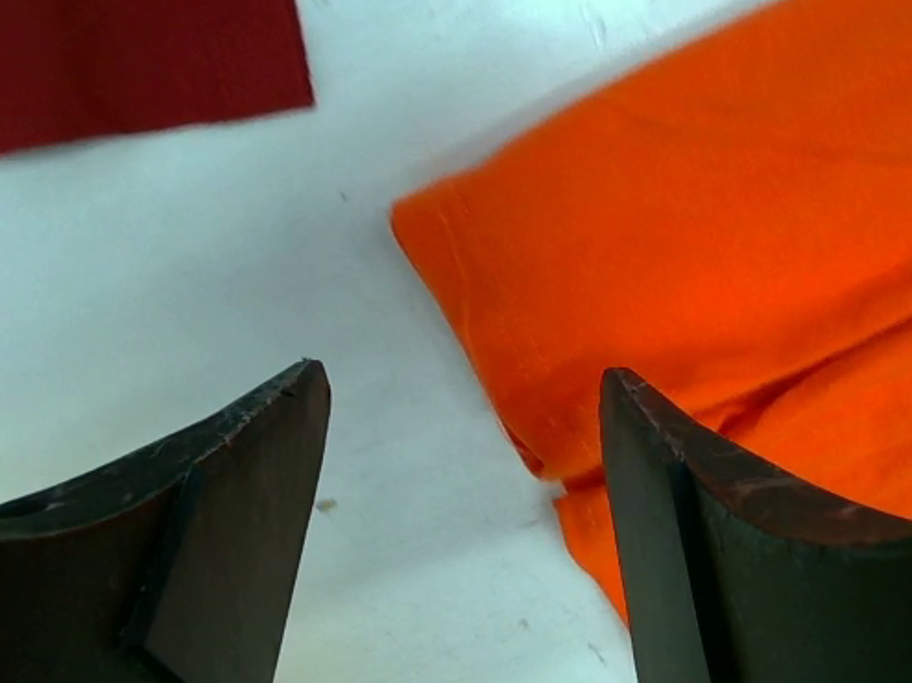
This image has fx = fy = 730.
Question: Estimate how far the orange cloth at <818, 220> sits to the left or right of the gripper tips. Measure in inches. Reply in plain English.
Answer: Relative to the jaws, the side-to-side position of the orange cloth at <818, 220> is 3.8 in to the right.

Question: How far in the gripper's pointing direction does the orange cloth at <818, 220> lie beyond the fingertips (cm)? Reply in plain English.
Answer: The along-axis distance from the fingertips to the orange cloth at <818, 220> works out to 6.3 cm.

